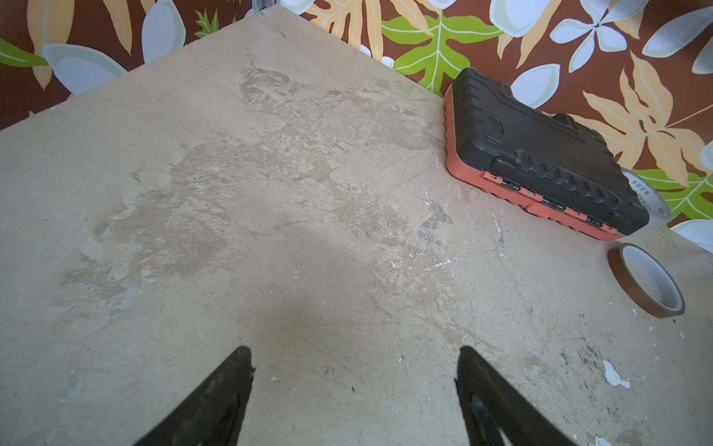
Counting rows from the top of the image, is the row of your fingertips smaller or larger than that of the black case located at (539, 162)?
The row number is larger for the fingertips.
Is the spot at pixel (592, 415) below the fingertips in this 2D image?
Yes.
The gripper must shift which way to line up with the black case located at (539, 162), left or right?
right
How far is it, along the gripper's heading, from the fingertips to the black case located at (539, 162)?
Looks like 23.1 centimetres.
